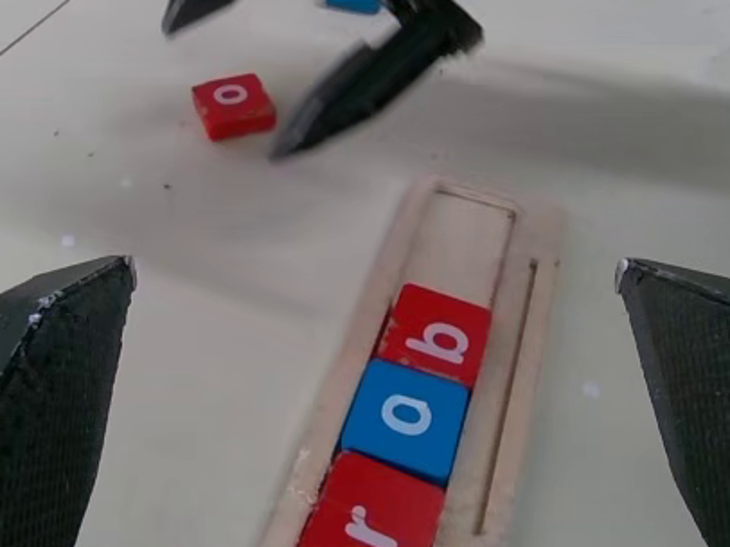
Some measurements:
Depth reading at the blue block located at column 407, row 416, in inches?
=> 7.9
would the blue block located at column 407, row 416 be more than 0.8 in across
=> Yes
